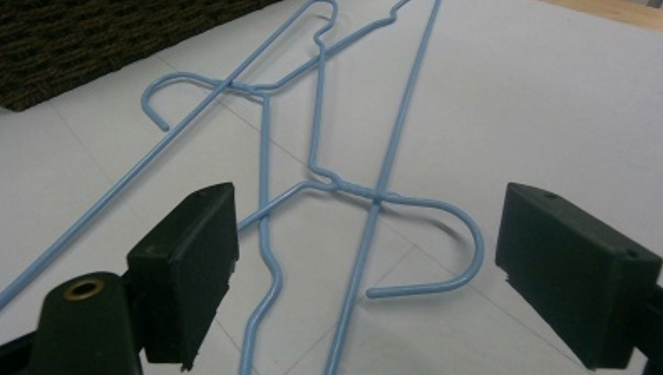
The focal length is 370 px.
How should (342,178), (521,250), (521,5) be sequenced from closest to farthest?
(521,250), (342,178), (521,5)

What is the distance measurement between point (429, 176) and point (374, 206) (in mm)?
40

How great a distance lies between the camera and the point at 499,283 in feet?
0.545

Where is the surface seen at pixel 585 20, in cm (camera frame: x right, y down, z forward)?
(22.3, -14.7, 31.6)

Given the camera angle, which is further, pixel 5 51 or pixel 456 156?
pixel 5 51

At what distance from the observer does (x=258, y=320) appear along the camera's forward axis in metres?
0.161

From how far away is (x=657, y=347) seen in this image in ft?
0.205

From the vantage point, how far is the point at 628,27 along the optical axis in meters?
0.303

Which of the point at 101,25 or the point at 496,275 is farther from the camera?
the point at 101,25

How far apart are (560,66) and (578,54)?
0.97 inches

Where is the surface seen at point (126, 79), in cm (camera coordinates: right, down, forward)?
(-16.8, -8.9, 29.8)

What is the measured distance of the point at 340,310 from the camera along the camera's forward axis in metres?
0.163

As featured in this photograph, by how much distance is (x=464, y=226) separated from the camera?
0.188 meters

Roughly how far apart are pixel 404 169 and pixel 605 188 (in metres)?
0.109

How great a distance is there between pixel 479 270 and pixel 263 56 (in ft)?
0.791

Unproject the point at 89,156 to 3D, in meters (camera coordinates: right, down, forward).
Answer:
(-0.160, -0.020, 0.240)

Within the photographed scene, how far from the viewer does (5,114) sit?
0.276m

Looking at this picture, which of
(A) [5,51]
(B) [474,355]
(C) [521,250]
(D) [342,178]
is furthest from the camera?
(A) [5,51]

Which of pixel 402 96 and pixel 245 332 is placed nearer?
pixel 245 332

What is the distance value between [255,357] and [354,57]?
236mm

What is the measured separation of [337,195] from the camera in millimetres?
206

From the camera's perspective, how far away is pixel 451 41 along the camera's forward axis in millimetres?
306

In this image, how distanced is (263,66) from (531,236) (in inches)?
10.29
